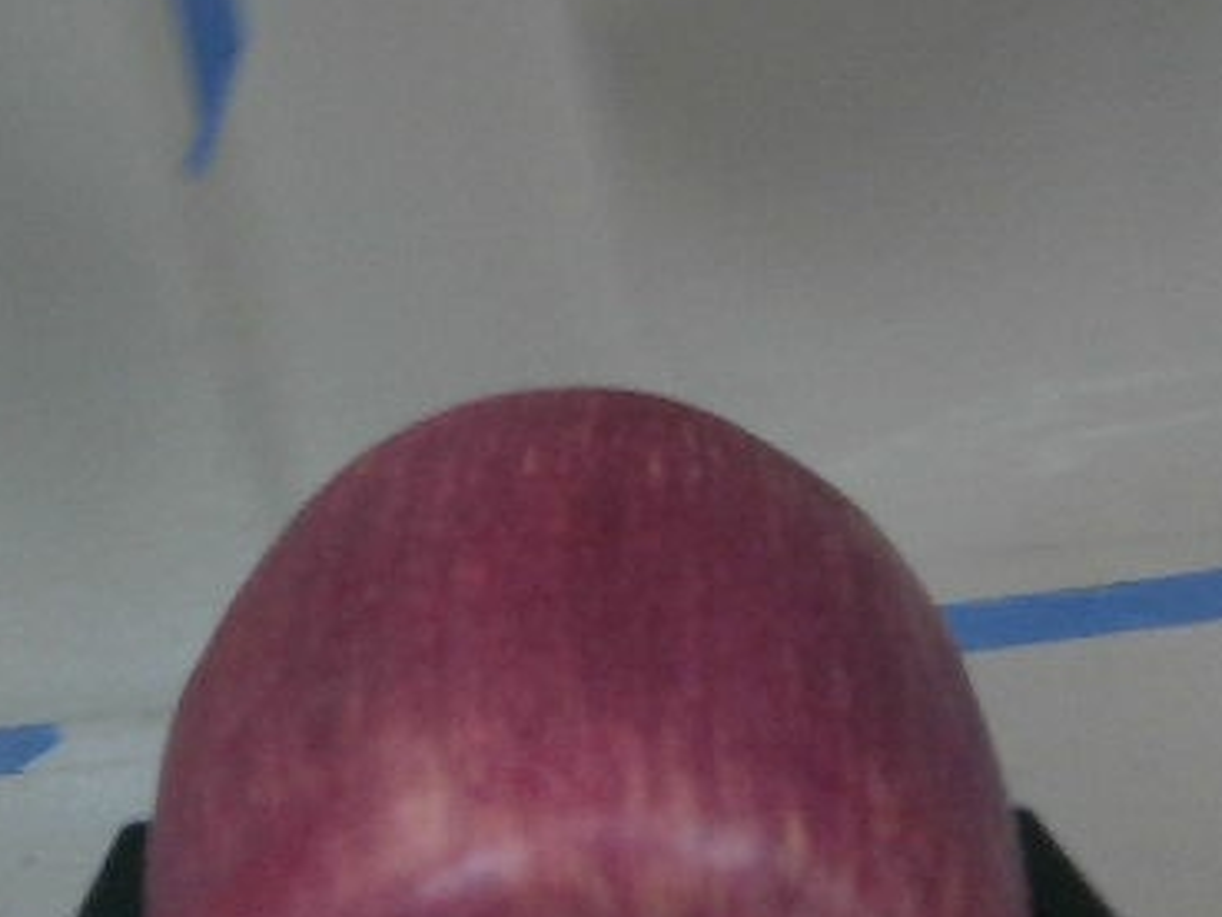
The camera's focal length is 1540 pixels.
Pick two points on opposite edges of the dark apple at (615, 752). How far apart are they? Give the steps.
True size ~ 7.7 cm
Edges: (167, 752), (991, 752)
Size in the image = 991 - 167 = 824 px
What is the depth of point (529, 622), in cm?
13.6
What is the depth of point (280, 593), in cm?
15.5
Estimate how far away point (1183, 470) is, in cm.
24.9
